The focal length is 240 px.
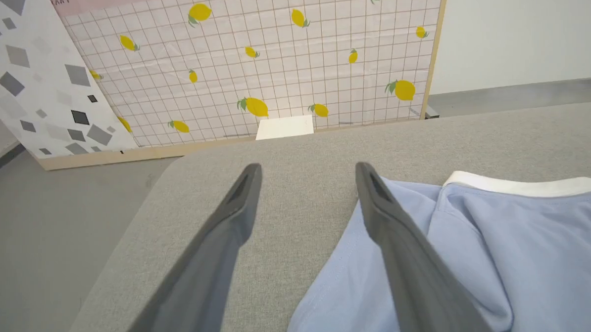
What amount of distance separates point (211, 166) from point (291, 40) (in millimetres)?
573

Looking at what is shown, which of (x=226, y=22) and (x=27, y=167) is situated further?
(x=27, y=167)

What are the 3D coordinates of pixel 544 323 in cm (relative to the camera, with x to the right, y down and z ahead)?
(18.9, 12.0, 17.4)

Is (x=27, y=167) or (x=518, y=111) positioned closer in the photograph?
(x=518, y=111)

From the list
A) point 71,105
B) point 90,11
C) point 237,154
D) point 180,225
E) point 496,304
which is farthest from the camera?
point 71,105

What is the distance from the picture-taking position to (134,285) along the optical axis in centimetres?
29.3

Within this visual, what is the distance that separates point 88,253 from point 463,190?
1.04 meters

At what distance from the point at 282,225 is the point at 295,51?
69.6cm

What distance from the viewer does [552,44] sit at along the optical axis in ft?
3.21

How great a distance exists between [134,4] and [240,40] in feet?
1.10

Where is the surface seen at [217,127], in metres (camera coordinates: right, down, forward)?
(-0.330, -0.167, 1.019)

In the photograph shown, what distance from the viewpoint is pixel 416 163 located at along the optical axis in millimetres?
366

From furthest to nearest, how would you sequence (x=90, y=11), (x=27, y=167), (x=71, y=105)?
(x=27, y=167) → (x=71, y=105) → (x=90, y=11)

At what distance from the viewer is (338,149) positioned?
0.43 m

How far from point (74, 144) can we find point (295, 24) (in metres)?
1.10

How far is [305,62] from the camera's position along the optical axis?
2.776ft

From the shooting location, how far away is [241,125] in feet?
3.33

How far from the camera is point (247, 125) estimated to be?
3.330ft

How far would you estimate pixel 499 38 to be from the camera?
38.12 inches

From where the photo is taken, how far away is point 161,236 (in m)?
0.34

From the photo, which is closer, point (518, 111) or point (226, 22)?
point (518, 111)

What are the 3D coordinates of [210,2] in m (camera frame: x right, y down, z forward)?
(-0.267, -0.511, 0.720)

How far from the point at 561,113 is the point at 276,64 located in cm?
76.6
